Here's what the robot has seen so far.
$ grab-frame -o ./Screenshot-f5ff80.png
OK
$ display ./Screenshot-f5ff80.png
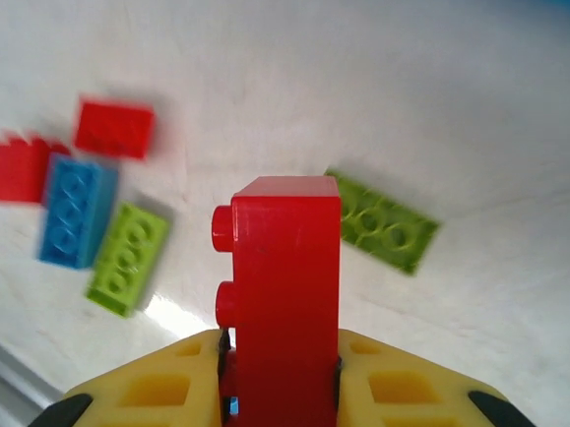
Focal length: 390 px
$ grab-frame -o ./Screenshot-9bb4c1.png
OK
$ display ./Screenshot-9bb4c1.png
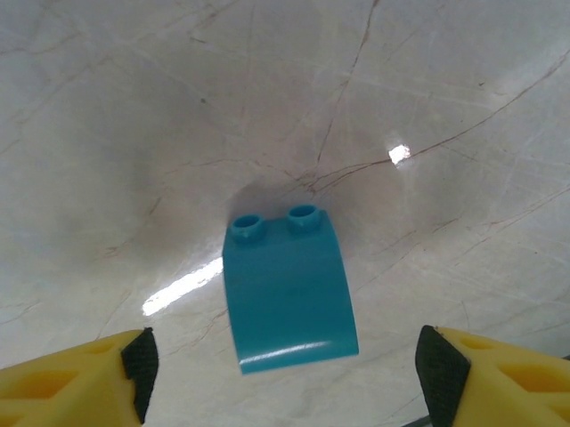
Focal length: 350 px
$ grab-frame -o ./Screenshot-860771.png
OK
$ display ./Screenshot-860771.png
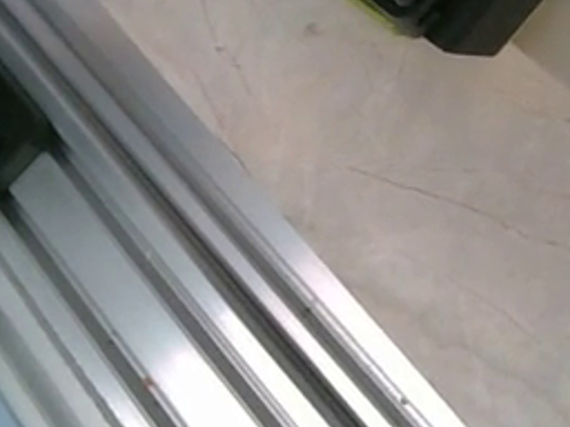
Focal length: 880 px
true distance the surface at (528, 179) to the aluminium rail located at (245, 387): 118mm
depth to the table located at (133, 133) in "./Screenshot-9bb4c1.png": 94mm
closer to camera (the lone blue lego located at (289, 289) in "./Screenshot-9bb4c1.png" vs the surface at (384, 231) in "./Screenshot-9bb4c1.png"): The lone blue lego located at (289, 289) in "./Screenshot-9bb4c1.png"
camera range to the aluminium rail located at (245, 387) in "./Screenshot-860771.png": 302mm
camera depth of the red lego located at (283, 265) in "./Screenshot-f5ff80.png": 74mm
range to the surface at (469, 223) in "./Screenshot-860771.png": 282mm
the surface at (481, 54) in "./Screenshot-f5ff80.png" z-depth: 215mm
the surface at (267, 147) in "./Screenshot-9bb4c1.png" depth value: 97mm
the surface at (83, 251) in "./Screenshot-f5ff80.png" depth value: 221mm
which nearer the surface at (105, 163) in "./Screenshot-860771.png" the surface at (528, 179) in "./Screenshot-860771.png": The surface at (528, 179) in "./Screenshot-860771.png"
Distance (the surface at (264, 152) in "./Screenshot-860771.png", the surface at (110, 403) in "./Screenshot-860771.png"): 104mm
